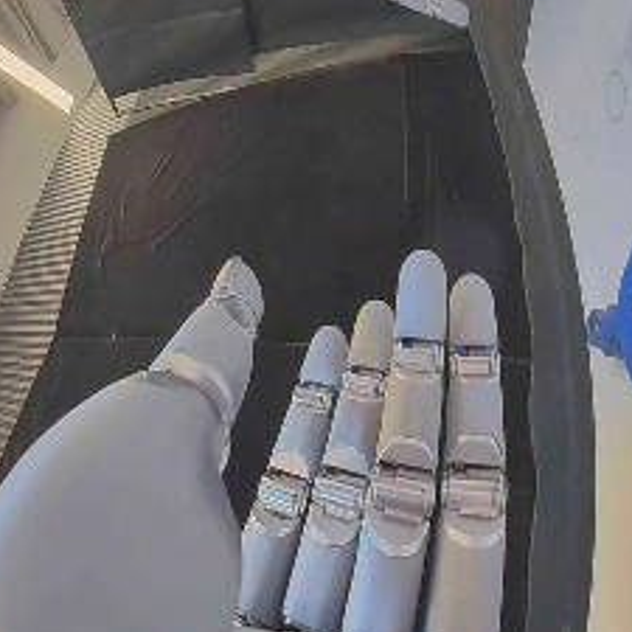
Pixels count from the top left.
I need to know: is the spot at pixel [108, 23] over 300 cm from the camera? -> no
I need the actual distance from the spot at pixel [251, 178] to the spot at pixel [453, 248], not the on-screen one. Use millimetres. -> ~560 mm
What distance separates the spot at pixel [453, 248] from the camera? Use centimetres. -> Roughly 80 cm.
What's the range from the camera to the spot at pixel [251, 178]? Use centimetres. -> Somewhere near 106 cm.
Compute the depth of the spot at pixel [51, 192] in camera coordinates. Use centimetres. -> Close to 149 cm.
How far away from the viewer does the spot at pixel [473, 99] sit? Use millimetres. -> About 944 mm.
